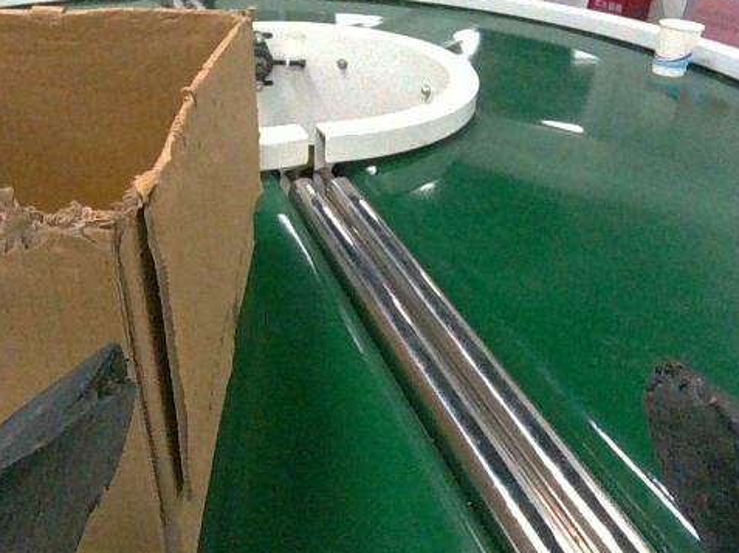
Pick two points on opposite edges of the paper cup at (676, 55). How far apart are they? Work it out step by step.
True span ≈ 9.7 cm
Opposite edges: (673, 76), (681, 21)
Span in pixels = sqrt((681 - 673)^2 + (76 - 21)^2) = 56 px
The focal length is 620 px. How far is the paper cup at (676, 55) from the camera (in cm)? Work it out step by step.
Depth = focal length * true span / span in pixels = 620 * 9.7 / 56 = 107.4 cm
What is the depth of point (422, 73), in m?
1.026
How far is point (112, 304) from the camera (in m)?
0.184
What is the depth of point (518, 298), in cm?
51.0
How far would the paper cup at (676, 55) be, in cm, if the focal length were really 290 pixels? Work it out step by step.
Depth = focal length * true span / span in pixels = 290 * 9.7 / 56 = 50.2 cm
